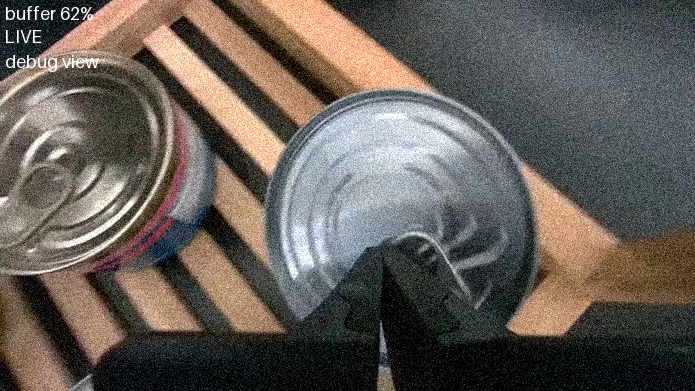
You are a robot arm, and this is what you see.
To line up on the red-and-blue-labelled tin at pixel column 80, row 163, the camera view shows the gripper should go up.
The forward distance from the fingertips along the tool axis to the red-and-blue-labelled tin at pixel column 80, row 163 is 2.8 cm.
